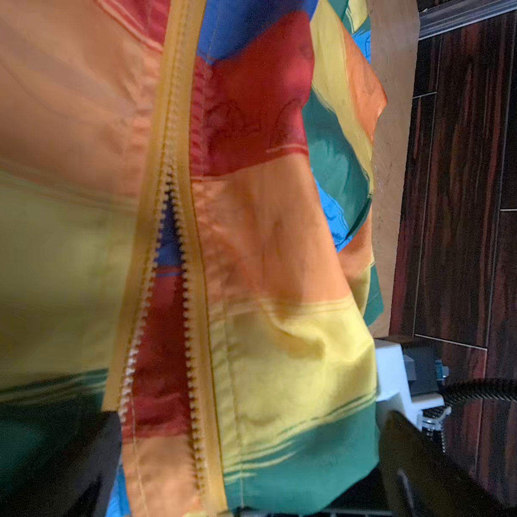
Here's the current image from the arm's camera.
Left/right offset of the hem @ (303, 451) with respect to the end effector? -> 1.0 inches to the right
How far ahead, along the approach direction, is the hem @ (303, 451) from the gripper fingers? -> Roughly 0.6 inches
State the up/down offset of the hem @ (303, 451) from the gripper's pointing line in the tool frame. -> 1.3 inches down
